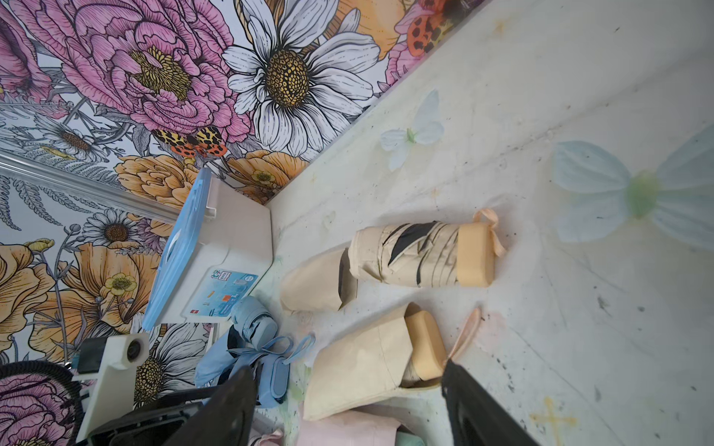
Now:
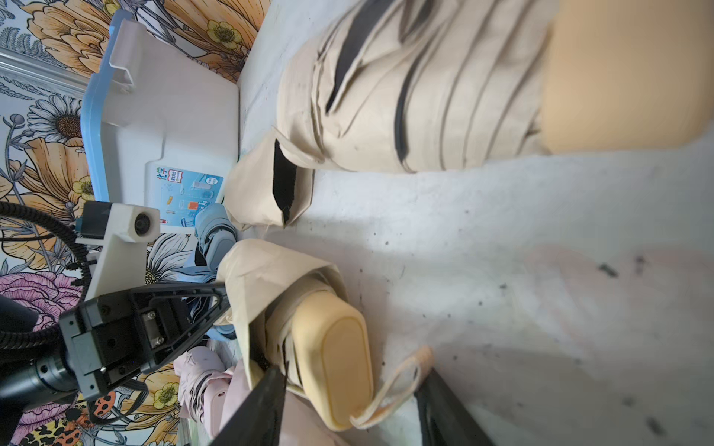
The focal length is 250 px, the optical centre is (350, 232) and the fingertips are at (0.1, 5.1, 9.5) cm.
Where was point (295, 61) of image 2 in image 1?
[363, 236]
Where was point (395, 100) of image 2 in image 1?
[416, 267]
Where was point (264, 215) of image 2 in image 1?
[326, 305]
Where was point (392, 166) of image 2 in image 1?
[413, 285]
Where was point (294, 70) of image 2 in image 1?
[363, 241]
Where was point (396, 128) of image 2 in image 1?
[417, 275]
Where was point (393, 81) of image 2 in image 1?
[415, 261]
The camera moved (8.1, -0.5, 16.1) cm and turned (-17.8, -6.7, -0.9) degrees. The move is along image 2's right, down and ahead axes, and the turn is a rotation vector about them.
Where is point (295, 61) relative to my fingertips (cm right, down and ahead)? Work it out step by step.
Match in image 1: (363, 236)
Lens distortion: small
With the camera's turn undone = (363, 236) rotated by (17.8, 6.7, 0.9) degrees = (395, 156)
Shift in x = 395 - 295 = 100 px
Pixels from centre = 395 - 350 = 45 px
Depth = (focal length * move right - pixels from centre * move ahead) / shift = (250 * 8.1 - 45 * 16.1) / 100 = (2025 - 724.5) / 100 = 1300.5 / 100 = 13.0 cm
Right of the camera ~ -2.9 cm
Down from the camera ~ -8.3 cm
Offset = (right, down, depth) - fingertips = (-2.9, -8.3, 13.0) - (0.1, 5.1, 9.5) = (-3.0, -13.4, 3.5) cm
Would closing now pinch that exact spot? no
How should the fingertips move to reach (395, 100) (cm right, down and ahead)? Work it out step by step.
Match in image 1: (416, 267)
Lens distortion: small, but non-square pixels can throw off triangulation
Depth by eye ~ 8.0 cm
Right of the camera ~ 1.4 cm
Down from the camera ~ -4.0 cm
Offset = (right, down, depth) - fingertips = (1.4, -4.0, 8.0) - (0.1, 5.1, 9.5) = (1.3, -9.1, -1.5) cm
Would closing now pinch that exact spot? no
